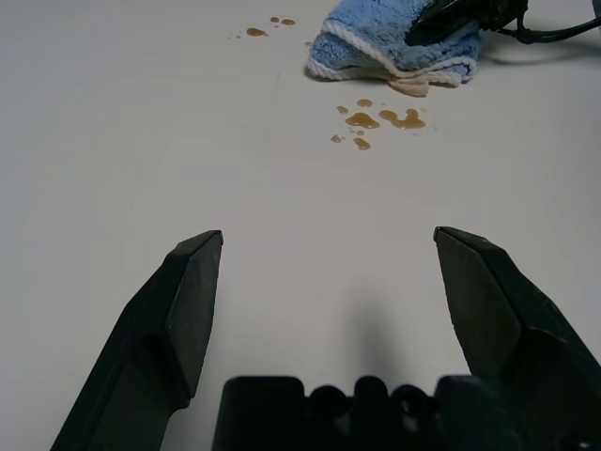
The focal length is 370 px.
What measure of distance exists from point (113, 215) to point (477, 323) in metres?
0.184

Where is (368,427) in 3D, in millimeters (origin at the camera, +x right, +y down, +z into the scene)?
(10, 31, 57)

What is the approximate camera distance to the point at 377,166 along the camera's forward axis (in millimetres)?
243

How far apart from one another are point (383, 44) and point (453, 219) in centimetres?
16.9

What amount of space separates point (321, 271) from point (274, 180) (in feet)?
0.231

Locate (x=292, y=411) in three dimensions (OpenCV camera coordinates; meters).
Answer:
(-0.001, 0.030, 0.059)

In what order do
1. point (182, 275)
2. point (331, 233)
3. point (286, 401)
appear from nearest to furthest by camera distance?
point (286, 401) < point (182, 275) < point (331, 233)

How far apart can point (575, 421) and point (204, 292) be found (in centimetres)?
8.8

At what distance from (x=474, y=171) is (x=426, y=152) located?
1.32 inches

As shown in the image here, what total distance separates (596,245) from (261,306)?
0.627 ft

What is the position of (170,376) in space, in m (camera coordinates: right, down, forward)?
(-0.030, 0.035, 0.085)

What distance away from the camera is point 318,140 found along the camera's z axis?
0.257m

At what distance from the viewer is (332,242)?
198mm

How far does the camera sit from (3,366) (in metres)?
0.144

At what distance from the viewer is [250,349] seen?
157 millimetres

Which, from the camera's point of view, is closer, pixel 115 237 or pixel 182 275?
pixel 182 275

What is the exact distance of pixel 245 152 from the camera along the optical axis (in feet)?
0.800

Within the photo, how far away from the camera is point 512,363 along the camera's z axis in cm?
7.9

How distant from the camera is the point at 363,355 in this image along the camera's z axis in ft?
0.522

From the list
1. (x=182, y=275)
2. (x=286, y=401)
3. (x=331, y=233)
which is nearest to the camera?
(x=286, y=401)

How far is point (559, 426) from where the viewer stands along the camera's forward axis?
2.72 inches

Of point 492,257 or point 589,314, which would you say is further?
point 589,314

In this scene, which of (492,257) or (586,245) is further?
(586,245)
